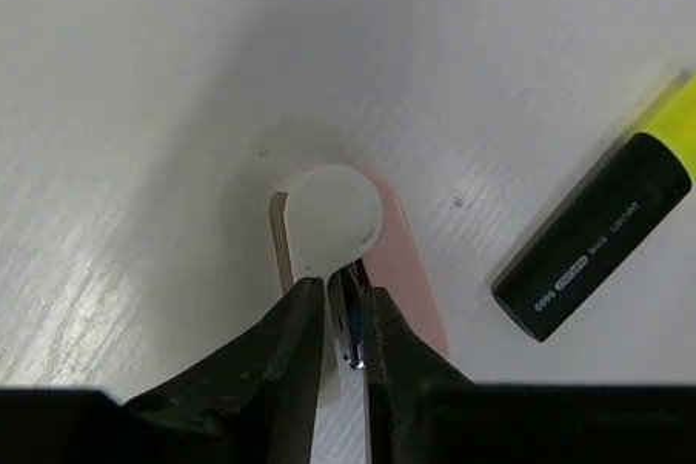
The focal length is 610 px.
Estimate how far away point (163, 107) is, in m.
0.165
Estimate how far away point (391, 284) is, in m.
0.164
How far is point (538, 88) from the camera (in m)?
0.196
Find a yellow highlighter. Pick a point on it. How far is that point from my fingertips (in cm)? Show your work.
Where the fingertips would meet: at (338, 296), depth ≈ 14.9 cm
Yellow highlighter: at (649, 176), depth ≈ 19.2 cm
Ahead = object depth − fingertip depth = 19.2 − 14.9 = 4.3 cm
Right of the fingertips ≈ 9.7 cm
Down from the fingertips ≈ -3.3 cm
Straight-line distance = √(ahead² + right² + down²) = √(4.3² + 9.7² + (-3.3)²) = 11.1 cm
